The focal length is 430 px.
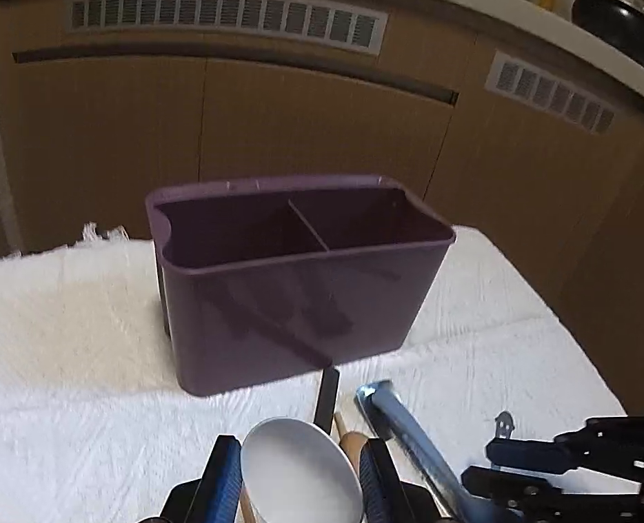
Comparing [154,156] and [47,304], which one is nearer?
[47,304]

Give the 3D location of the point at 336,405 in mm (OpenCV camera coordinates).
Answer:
(11, 97, 276)

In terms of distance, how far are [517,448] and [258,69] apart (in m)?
0.696

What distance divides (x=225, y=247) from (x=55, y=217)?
85.0 cm

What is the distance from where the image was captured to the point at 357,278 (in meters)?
0.252

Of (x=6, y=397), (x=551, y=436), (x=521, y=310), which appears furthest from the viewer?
(x=521, y=310)

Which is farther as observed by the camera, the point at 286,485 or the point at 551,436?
the point at 551,436

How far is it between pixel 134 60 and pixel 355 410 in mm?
735

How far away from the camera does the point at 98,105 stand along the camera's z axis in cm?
73.2

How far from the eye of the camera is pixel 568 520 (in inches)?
5.57

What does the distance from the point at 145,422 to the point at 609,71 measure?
0.864 m

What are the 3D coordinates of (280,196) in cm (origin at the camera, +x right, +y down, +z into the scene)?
(-2.8, -4.4, 28.6)

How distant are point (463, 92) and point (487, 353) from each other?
20.76 inches

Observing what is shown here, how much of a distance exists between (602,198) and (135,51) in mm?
970

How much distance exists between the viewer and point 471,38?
2.074 feet

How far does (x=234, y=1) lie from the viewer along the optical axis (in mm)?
622

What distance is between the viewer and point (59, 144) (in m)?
0.778

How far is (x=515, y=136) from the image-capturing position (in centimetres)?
72.5

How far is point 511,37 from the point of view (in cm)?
61.8

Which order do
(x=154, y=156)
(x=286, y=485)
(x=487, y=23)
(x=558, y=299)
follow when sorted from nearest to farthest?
(x=286, y=485) < (x=487, y=23) < (x=154, y=156) < (x=558, y=299)

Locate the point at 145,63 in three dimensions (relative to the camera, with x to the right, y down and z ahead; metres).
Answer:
(-0.317, -0.384, 0.687)

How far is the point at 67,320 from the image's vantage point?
0.939ft

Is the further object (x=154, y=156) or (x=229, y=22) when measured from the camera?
(x=154, y=156)
